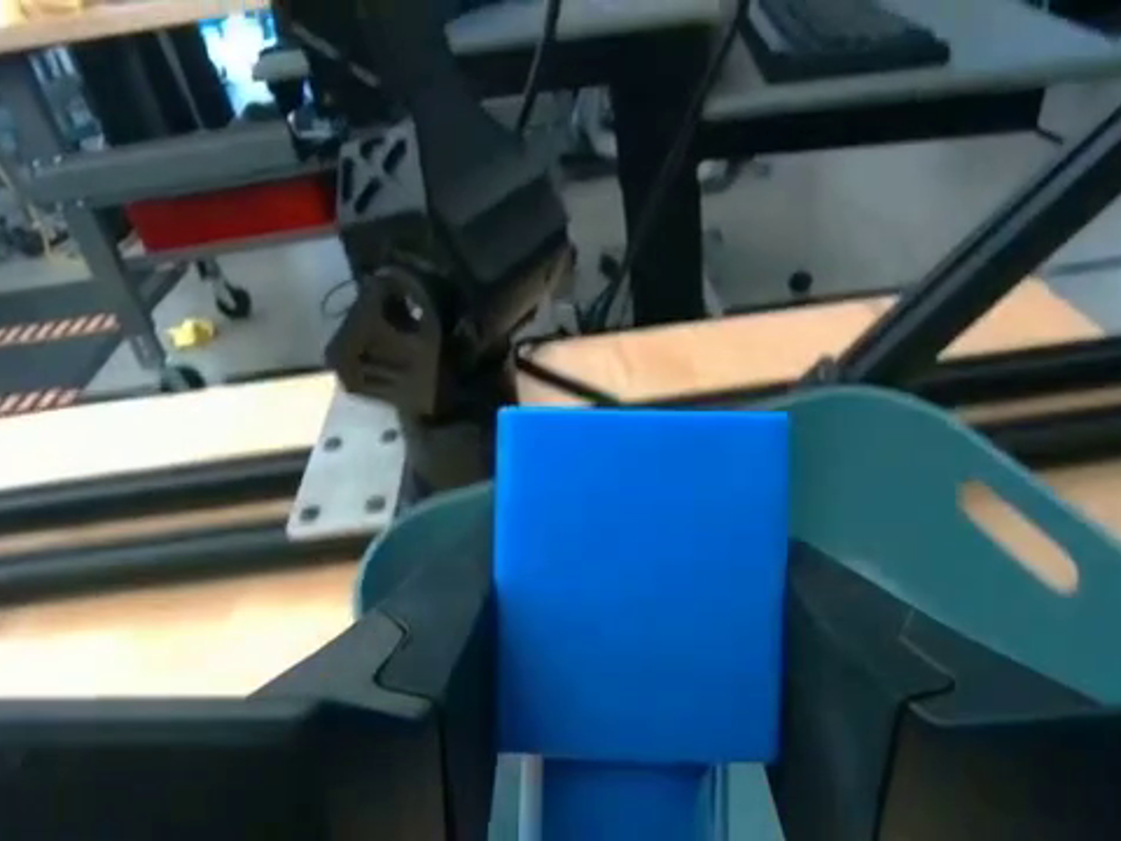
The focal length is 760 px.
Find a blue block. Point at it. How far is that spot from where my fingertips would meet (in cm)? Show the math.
Where the fingertips would meet: at (620, 560), depth ≈ 11.0 cm
Blue block: at (641, 550), depth ≈ 7.9 cm
Forward = object depth - fingertip depth = 7.9 - 11.0 = -3.1 cm
Right of the fingertips ≈ -0.1 cm
Down from the fingertips ≈ -0.6 cm
Distance = sqrt(forward^2 + right^2 + down^2) = sqrt((-3.1)^2 + (-0.1)^2 + (-0.6)^2) = 3.2 cm
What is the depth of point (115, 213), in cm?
207.4
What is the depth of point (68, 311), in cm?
267.5
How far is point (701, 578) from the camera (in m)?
0.079
